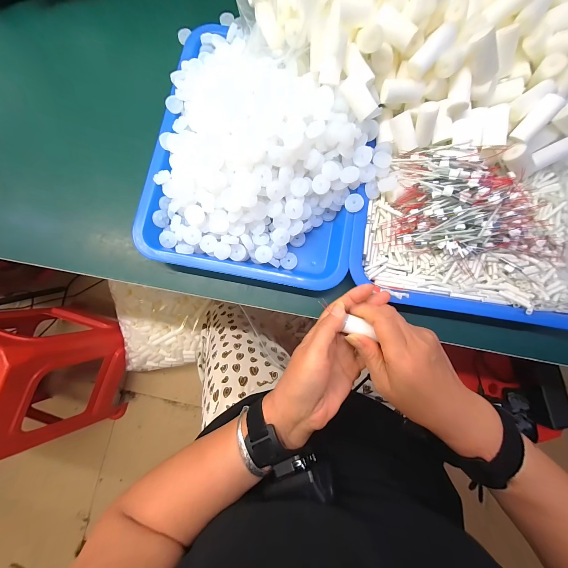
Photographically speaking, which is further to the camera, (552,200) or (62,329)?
(62,329)

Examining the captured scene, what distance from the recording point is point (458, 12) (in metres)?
0.235

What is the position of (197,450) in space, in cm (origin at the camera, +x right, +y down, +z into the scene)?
(-9.0, 17.3, 25.2)

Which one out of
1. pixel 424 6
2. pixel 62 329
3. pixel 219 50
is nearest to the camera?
pixel 424 6

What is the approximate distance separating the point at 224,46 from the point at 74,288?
1.286 meters

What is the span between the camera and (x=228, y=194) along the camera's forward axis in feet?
0.886

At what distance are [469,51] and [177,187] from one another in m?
0.327

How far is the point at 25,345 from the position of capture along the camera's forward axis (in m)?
0.625

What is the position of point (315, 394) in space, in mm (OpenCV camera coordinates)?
(30, 104, 227)

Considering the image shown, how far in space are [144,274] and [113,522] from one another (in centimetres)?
25.5

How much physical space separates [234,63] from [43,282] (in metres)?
1.378

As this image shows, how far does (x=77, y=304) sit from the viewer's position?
111.8cm

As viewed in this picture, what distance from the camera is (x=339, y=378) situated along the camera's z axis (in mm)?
259

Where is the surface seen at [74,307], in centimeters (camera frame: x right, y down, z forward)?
(-96.6, 10.7, 111.9)

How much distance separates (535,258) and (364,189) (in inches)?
8.08

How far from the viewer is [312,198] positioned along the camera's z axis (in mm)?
294

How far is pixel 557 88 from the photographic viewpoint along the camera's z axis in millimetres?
246

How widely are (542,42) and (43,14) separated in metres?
0.670

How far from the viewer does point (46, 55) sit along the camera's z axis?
366 mm

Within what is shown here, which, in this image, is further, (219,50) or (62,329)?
(62,329)

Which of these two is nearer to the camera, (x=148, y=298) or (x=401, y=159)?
(x=401, y=159)

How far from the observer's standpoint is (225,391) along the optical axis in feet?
1.506

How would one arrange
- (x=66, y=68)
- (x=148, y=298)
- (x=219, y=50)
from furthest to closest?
(x=148, y=298) → (x=66, y=68) → (x=219, y=50)
